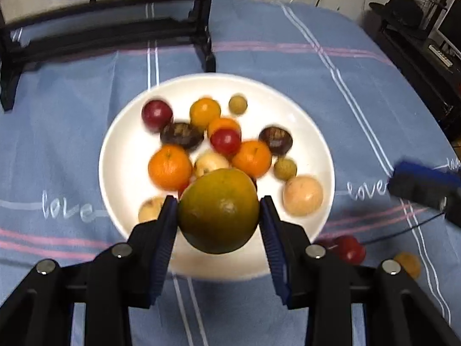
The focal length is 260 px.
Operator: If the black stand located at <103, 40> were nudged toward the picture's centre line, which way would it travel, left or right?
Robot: right
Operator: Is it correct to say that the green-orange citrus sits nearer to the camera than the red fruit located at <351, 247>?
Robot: yes
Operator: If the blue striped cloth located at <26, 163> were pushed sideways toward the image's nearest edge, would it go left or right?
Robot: left
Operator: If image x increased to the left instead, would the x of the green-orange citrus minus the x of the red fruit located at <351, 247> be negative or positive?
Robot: positive
